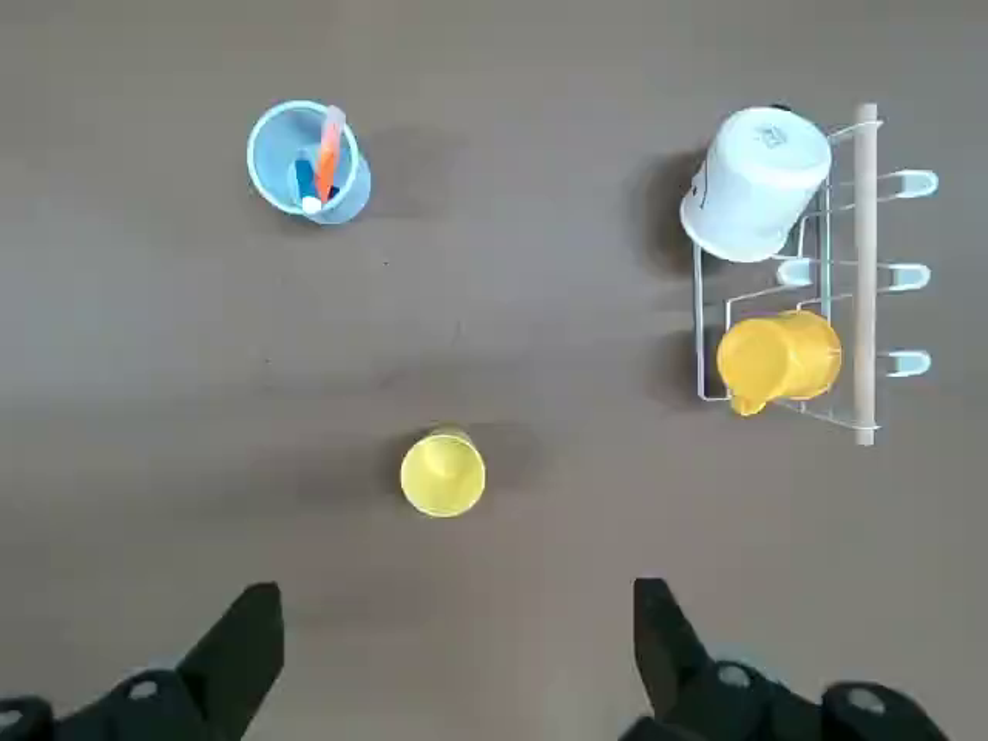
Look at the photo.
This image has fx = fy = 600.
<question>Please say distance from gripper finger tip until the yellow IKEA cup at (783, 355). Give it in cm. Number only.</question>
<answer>38.0</answer>
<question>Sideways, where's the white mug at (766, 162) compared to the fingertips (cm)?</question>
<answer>right 20.6</answer>
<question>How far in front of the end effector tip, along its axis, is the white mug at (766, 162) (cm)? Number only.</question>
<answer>30.4</answer>
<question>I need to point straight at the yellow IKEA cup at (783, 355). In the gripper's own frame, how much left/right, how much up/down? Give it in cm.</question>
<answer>right 22.6 / up 3.3</answer>
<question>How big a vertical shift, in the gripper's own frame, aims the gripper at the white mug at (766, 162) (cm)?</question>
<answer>up 17.5</answer>
